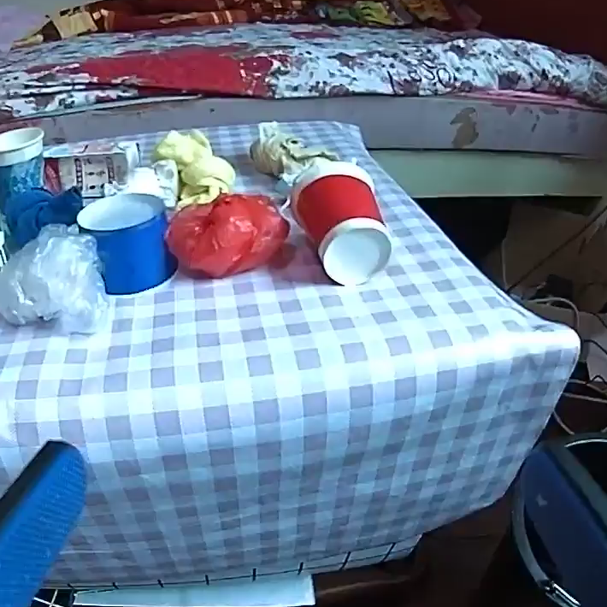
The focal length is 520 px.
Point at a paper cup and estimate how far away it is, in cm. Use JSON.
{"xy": [336, 209], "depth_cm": 36.5}
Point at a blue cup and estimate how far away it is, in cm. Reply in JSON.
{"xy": [126, 225], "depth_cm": 35.2}
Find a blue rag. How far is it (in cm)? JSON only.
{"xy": [32, 209], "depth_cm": 40.5}
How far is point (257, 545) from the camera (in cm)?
39.0
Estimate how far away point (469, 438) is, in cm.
36.5
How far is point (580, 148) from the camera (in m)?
0.96
